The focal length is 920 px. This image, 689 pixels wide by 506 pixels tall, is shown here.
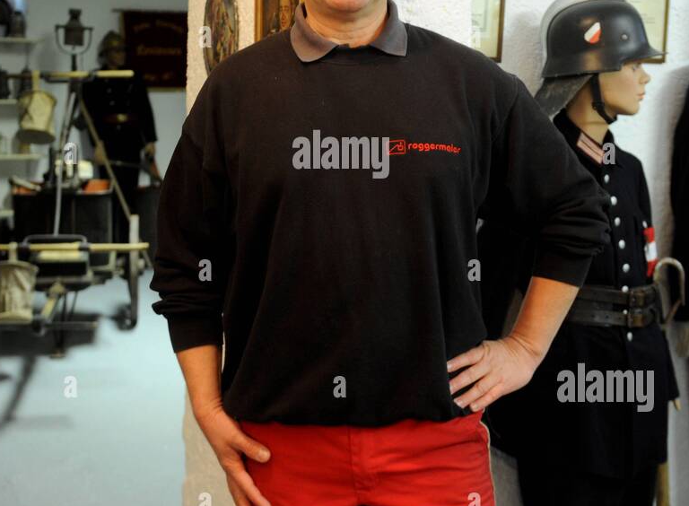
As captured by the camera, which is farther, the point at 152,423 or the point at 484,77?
the point at 152,423

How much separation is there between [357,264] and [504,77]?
413 mm

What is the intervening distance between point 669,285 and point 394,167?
1.56 meters

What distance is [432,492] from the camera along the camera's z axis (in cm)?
140

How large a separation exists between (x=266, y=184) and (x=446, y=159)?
0.89 ft

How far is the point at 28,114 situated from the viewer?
246 inches

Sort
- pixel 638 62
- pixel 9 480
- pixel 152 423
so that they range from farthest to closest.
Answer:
pixel 152 423 → pixel 9 480 → pixel 638 62

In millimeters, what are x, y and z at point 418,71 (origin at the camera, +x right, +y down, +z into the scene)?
(115, -281, 1402)

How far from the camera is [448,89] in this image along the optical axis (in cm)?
141

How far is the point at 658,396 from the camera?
2.27 meters

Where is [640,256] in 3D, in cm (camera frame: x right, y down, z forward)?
(73, 1, 228)

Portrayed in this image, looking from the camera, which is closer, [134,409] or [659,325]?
[659,325]

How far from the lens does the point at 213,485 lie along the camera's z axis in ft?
7.49

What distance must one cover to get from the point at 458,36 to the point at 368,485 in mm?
955

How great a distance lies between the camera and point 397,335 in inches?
53.5

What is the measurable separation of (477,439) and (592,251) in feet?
1.21

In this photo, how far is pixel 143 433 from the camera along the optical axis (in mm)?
4132

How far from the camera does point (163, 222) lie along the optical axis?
1.49 m

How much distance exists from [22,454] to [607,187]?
2.75 m

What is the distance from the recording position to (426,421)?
139 centimetres

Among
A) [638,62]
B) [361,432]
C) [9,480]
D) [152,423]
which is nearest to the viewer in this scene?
[361,432]

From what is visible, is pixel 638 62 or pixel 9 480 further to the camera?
pixel 9 480

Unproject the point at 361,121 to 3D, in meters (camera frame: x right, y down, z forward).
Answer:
(0.02, -0.20, 1.35)
